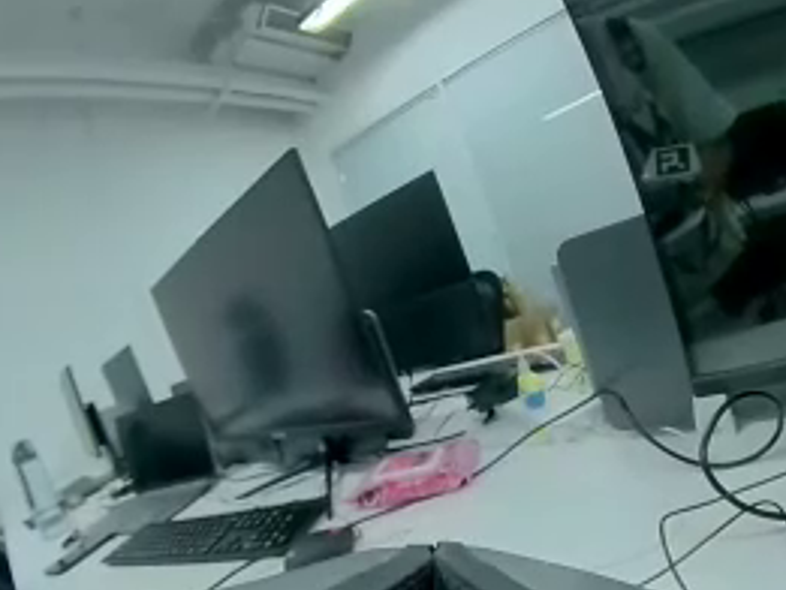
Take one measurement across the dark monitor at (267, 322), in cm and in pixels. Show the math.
True size ≈ 36.2 cm
Edge pixels: (219, 217), (321, 439)
Size in pixels = √((321 - 219)² + (439 - 217)²) = 244 px
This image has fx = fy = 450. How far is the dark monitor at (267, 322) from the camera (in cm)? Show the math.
Distance from the camera = focal length · true size / size in pixels = 450 · 36.2 / 244 = 66.8 cm
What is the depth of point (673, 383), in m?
0.462
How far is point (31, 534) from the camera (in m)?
0.950
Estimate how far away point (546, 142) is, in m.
2.681
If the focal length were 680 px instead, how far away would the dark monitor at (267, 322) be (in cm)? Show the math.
Distance from the camera = focal length · true size / size in pixels = 680 · 36.2 / 244 = 100.9 cm
